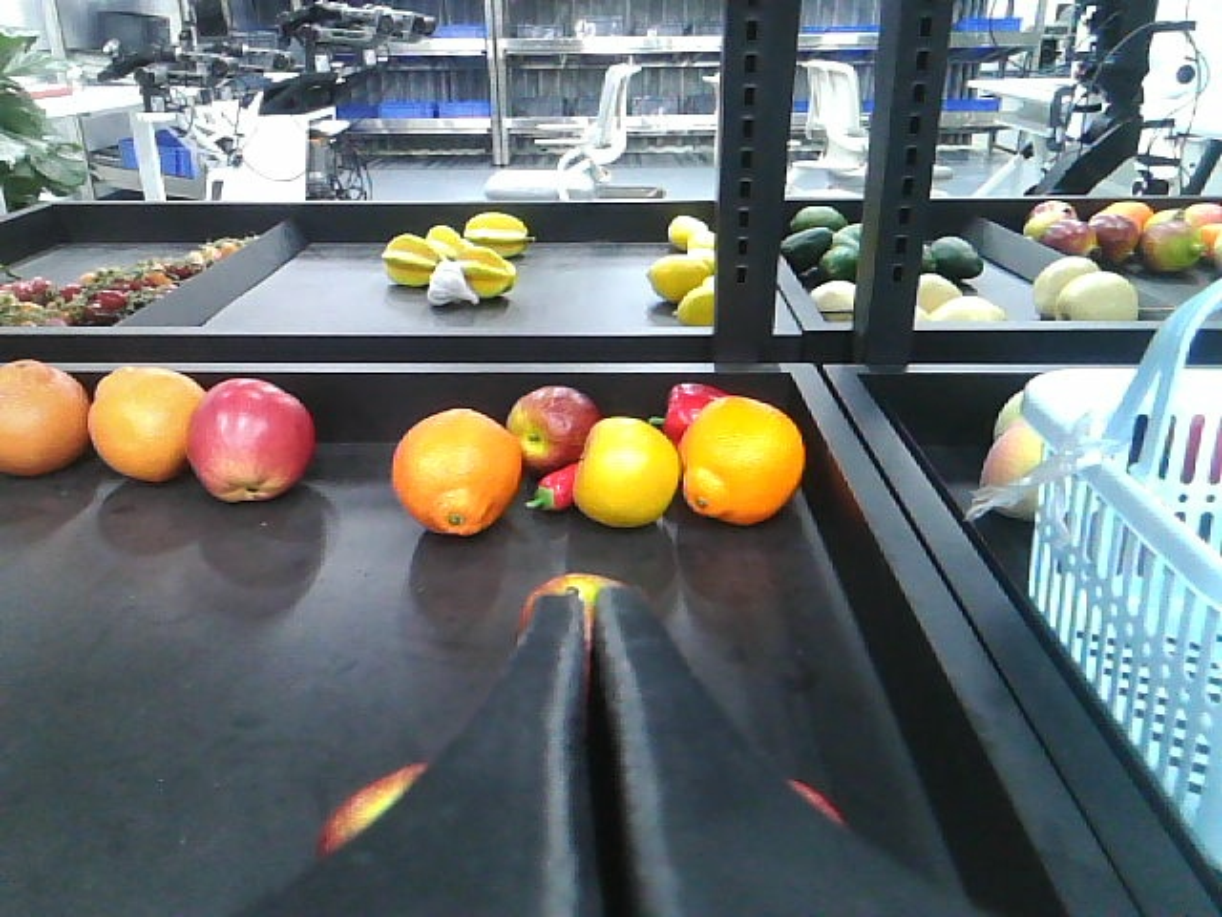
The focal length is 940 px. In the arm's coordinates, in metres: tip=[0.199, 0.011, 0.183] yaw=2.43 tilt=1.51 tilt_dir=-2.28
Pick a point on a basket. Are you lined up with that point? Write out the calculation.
Basket: at (1127, 543)
Going straight down, the gripper lands: below the image
Gap right in the image ≈ 0.267 m
Gap up in the image ≈ 0.291 m
Image right, in the arm's axes = (cos(yaw), sin(yaw)) = (cos(2.43), sin(2.43)) = (-0.757, 0.653)
Image up, in the arm's axes = (-sin(yaw), cos(yaw)) = (-0.653, -0.757)
Move = gap right × image right + gap up × image up = 0.267 × (-0.757, 0.653) + 0.291 × (-0.653, -0.757) = (-0.392, -0.046) m
Goal = tip + move = (0.199, 0.011) + (-0.392, -0.046) = (-0.193, -0.035) m
Length of the move = √((-0.392)² + (-0.046)²) = 0.395 m
Lined up (within 0.02 m)? 0.395 ≥ 0.02, so no
